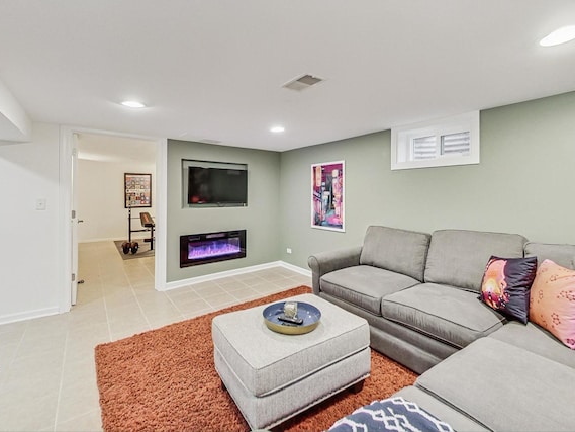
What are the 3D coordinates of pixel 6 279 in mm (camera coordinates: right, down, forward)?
(-2990, 678, 2944)

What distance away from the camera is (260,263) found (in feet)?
16.8

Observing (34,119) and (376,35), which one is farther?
(34,119)

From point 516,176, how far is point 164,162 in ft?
13.4

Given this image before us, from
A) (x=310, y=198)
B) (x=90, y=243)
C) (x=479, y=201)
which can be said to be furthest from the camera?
(x=90, y=243)

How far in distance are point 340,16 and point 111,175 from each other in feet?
27.9

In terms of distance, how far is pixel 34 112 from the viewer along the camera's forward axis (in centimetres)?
268

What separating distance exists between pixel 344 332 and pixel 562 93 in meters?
2.57

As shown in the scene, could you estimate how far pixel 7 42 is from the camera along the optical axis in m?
1.48

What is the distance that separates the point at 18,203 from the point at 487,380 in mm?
4244

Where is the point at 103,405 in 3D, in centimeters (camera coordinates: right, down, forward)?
(-118, 121, 178)

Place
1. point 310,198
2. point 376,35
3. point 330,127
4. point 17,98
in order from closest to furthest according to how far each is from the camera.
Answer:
point 376,35, point 17,98, point 330,127, point 310,198

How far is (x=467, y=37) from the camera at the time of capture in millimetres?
1488

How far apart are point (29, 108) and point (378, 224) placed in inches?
154

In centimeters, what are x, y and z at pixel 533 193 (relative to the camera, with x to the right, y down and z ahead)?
(213, -19, 246)

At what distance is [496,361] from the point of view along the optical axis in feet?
4.60

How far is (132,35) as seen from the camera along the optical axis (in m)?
1.44

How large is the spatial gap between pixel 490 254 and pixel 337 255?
1412 mm

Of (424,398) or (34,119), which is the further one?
(34,119)

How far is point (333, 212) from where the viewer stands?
4318 millimetres

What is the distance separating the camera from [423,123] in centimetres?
313

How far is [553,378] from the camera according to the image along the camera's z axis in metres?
1.26

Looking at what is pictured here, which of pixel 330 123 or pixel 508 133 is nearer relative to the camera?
pixel 508 133
